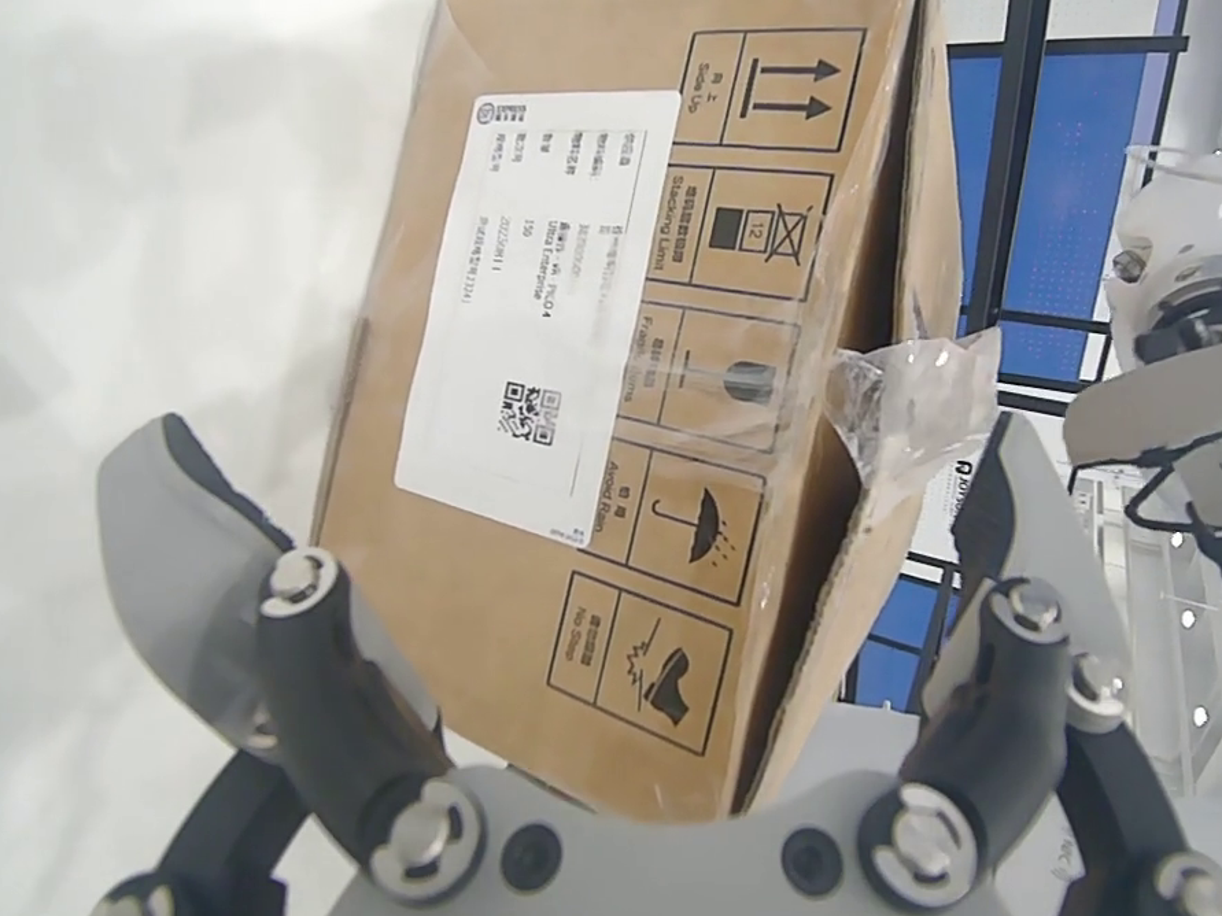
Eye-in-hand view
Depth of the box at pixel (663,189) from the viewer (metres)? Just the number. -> 0.175
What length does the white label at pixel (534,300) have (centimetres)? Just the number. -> 12.6
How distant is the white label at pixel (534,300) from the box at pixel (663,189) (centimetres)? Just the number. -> 4.9
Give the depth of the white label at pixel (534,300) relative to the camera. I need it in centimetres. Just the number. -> 19.0
